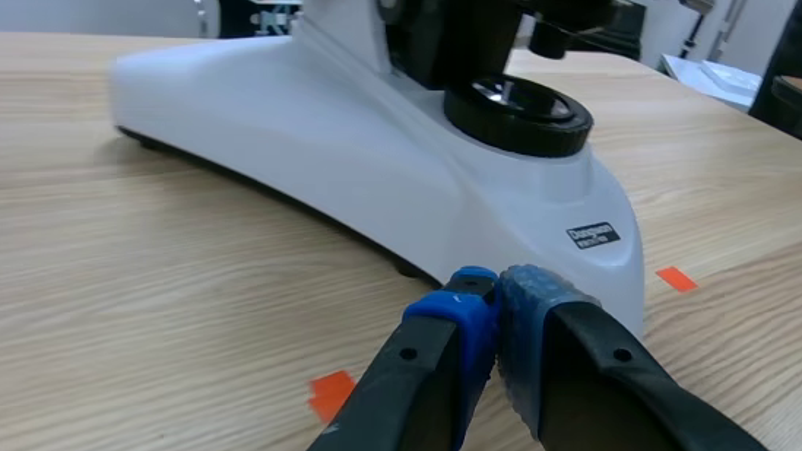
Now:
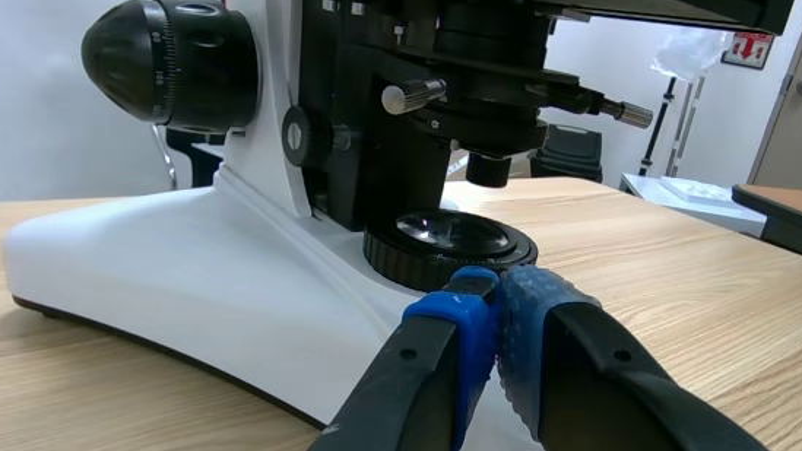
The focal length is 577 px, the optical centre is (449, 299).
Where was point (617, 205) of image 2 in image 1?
[656, 87]
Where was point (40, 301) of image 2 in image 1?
[142, 132]
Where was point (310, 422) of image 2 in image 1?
[385, 254]
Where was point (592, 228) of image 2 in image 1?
[629, 108]
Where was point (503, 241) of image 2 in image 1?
[564, 110]
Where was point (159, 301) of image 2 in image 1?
[256, 139]
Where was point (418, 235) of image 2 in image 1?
[492, 97]
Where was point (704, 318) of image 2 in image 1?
[724, 203]
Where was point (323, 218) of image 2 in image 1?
[401, 75]
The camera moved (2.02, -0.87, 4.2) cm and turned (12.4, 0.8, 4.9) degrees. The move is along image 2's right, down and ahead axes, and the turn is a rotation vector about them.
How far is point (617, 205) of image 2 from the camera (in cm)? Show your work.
Match in image 1: (656, 87)
Lens distortion: small
Without the rotation = (656, 87) rotated by (-12.4, -0.8, -4.9) degrees = (623, 206)
Parallax in x = 623 - 617 = 6 px, too small to triangulate
Depth ≈ 67.7 cm
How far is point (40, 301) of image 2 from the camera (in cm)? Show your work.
Match in image 1: (142, 132)
Lens distortion: small
Without the rotation = (142, 132) rotated by (-12.4, -0.8, -4.9) degrees = (134, 286)
Parallax in x = 134 - 40 = 94 px
Pixels from centre = 134 - 449 = -315 px
Depth = (focal length · move right - pixels from centre · move ahead) / parallax = (577 · 2.02 - (-315) · 4.2) / 94 = (1165.54 - (-1323)) / 94 = 2488.54 / 94 = 26.5 cm
